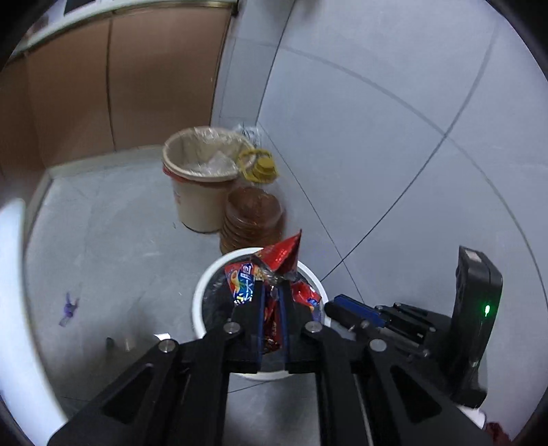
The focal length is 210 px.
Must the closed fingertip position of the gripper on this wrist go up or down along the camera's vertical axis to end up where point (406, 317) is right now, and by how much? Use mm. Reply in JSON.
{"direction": "down", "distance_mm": 49}

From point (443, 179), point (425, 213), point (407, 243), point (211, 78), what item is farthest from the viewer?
point (211, 78)

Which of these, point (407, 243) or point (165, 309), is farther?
point (165, 309)

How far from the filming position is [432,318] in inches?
6.05

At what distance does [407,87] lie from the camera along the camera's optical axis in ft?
0.664

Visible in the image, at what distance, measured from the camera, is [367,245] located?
0.338 m

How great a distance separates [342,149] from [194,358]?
393mm

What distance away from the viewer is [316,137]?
0.423 m

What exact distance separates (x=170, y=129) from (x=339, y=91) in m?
0.732

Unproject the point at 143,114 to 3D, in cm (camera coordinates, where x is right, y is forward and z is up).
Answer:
(-52.2, 64.8, 47.6)

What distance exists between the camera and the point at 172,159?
1.762 feet

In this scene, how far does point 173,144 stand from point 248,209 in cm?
31.3

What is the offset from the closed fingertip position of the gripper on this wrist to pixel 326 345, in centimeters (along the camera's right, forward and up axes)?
(2.0, -6.5, -0.6)

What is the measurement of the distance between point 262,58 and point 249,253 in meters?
0.603

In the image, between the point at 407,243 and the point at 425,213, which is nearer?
the point at 425,213

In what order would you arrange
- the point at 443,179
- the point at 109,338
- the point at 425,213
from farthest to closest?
the point at 109,338, the point at 425,213, the point at 443,179

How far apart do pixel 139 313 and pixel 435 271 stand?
2.236 feet

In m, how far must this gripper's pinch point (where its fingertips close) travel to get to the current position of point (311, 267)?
0.394

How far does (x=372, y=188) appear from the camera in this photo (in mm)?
311

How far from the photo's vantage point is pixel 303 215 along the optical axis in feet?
1.696

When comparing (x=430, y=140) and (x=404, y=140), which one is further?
(x=404, y=140)

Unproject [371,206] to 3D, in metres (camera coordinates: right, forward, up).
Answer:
(0.166, 0.321, 0.042)

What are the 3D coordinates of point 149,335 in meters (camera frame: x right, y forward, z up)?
(-0.336, 0.459, -0.286)

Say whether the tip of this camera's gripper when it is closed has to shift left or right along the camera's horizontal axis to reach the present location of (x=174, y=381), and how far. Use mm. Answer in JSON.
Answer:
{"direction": "left", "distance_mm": 33}

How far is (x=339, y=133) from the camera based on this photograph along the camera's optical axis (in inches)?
14.10

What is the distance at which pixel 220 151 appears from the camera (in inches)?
24.47

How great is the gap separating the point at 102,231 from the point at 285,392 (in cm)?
80.0
